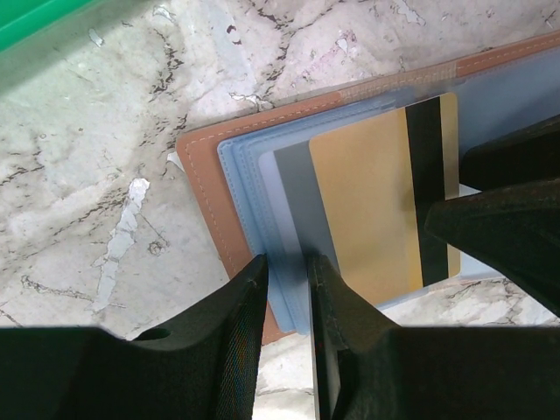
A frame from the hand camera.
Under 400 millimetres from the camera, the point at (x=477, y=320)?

yes

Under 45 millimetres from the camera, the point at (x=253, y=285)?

no

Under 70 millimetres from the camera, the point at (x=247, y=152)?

no

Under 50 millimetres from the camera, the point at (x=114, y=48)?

no

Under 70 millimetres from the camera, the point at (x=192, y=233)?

no

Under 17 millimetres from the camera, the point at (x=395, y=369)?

no

